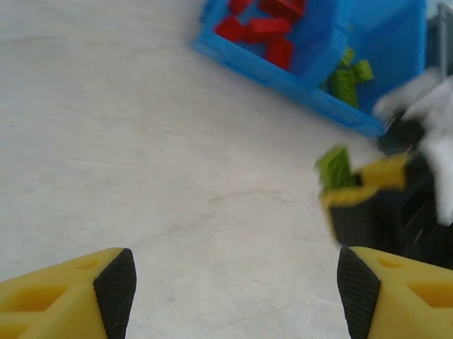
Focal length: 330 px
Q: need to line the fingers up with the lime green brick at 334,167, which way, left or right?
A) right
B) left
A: A) right
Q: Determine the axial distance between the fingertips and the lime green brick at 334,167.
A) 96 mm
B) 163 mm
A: B) 163 mm
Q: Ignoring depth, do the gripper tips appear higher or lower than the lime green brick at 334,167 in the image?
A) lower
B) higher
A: A) lower
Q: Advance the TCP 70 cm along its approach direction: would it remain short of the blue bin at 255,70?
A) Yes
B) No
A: B) No
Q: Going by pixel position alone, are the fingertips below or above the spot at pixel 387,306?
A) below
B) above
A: B) above
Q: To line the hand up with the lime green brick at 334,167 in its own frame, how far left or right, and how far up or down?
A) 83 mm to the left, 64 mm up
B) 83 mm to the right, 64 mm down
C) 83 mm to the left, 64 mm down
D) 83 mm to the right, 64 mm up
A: B) 83 mm to the right, 64 mm down
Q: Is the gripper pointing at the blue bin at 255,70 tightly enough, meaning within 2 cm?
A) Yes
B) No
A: B) No
